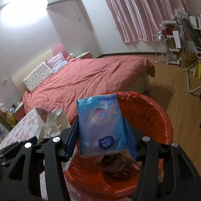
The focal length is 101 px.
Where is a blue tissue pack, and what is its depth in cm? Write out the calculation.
Pixel: (102, 125)
Endpoints: (79, 128), (123, 122)
Apparent size = sqrt((123 - 79)^2 + (128 - 122)^2) = 44 px
True size ≈ 4.7 cm
Depth = focal length * true size / apparent size = 101 * 4.7 / 44 = 10.8 cm
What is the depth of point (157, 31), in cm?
139.3
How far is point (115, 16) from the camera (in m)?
1.85
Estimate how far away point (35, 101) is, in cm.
124.0
